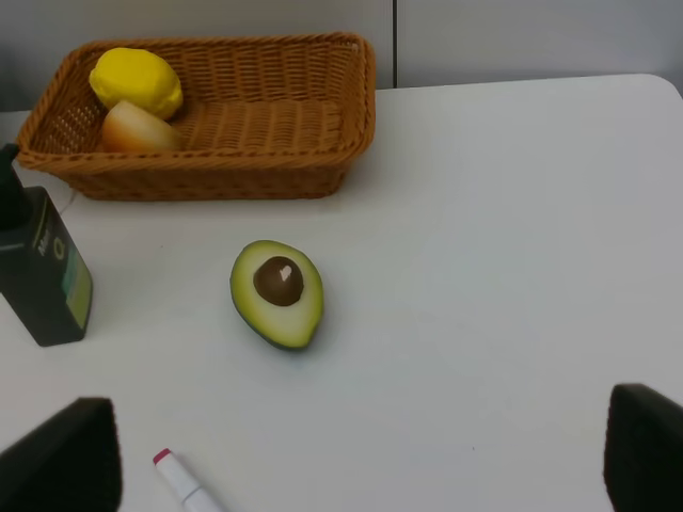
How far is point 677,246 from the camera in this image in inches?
19.70

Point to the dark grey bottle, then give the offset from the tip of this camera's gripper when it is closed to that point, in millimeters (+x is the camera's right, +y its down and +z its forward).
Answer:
(43, 272), offset (-196, -23, 299)

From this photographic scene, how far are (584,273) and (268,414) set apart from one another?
0.844 ft

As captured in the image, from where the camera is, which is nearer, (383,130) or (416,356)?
(416,356)

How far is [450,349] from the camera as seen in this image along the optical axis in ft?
1.475

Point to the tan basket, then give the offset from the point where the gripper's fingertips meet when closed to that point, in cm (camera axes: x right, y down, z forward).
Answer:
(215, 176), offset (-10.8, -10.0, 41.5)

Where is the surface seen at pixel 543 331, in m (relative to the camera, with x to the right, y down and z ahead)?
(0.144, 0.050, 0.454)

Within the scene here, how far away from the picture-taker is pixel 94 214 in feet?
1.887

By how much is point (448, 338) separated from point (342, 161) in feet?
0.533

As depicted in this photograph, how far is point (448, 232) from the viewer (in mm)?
530

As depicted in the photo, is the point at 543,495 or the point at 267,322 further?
the point at 267,322

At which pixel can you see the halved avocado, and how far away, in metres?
(279, 293), 0.441 metres

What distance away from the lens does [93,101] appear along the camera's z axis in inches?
25.41

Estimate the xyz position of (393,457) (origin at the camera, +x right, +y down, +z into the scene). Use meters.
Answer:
(0.033, 0.121, 0.398)

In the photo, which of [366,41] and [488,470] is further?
[366,41]

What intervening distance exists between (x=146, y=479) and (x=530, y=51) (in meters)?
0.548

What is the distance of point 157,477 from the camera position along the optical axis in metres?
0.399

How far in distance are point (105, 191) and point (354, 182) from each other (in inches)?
8.60

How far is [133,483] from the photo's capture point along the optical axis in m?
0.398

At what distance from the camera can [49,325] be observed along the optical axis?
17.90 inches
